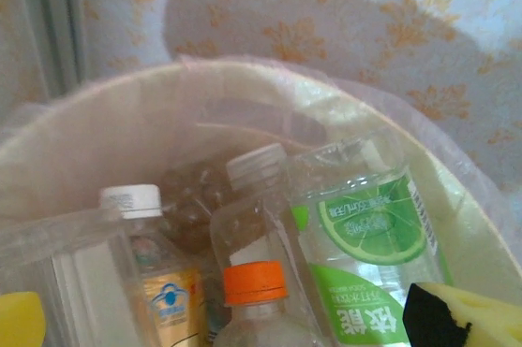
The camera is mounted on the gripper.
Operator: Work out how far left or right the bin at x=63, y=136 is from the claw. Give it in inches. Count right as positive.
Robot: -2.8
Operator: What up/down adjustment of the end effector, in its own frame, centers it on the bin at x=63, y=136 in inches? Use signs: + is down.
Robot: -0.4
Operator: Would the bin at x=63, y=136 remain out ahead of the end effector after it moves 2 in forward? Reply YES or NO.
Robot: YES.
